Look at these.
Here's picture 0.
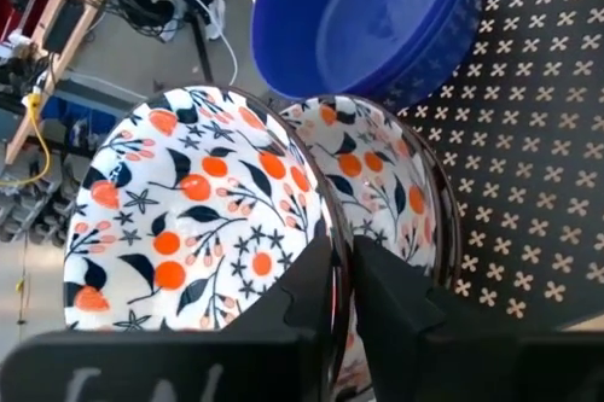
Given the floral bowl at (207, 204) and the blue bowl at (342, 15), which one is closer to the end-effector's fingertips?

the floral bowl

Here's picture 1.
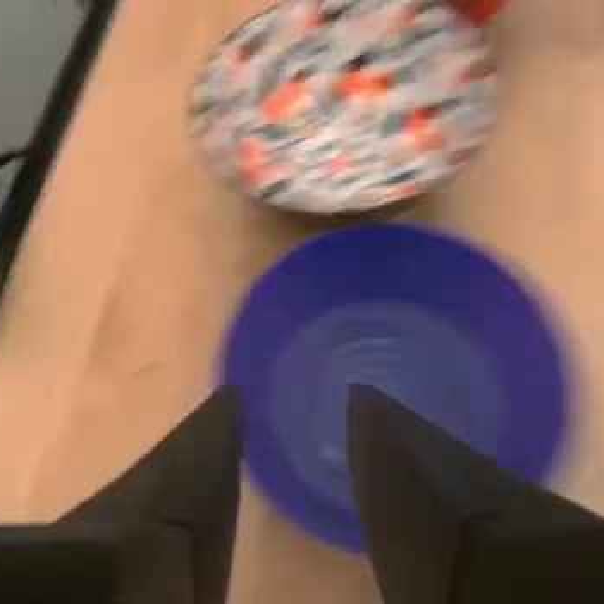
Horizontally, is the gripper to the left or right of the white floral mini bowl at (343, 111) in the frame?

left

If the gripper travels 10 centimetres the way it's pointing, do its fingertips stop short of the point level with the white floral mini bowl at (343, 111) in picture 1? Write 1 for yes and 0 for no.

1

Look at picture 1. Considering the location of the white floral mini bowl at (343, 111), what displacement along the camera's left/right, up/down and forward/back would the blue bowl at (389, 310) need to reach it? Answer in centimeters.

left by 1.4 centimetres, up by 9.9 centimetres and forward by 3.4 centimetres

